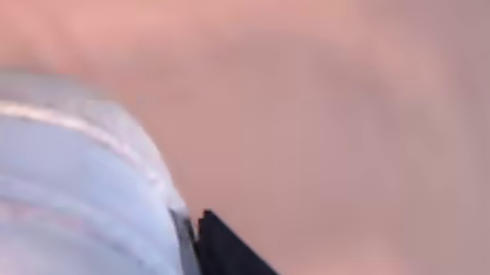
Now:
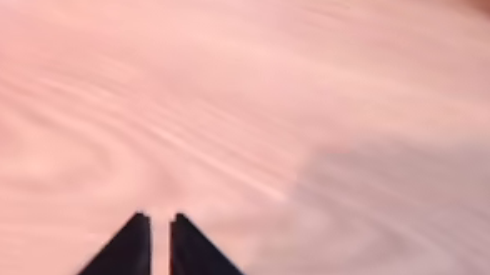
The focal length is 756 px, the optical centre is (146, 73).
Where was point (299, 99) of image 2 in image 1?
out of view
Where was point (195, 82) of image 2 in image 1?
out of view
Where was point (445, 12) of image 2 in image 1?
out of view
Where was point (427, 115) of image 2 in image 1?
out of view
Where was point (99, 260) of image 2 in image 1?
on the gripper
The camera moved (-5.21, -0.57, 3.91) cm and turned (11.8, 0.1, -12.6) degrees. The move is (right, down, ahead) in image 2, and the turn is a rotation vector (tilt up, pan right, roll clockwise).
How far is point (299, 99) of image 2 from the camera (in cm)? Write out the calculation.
In image 1: out of view, so can't triangulate
Estimated depth ≈ 30.1 cm
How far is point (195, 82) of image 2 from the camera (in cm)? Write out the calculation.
In image 1: out of view, so can't triangulate
Estimated depth ≈ 30.0 cm
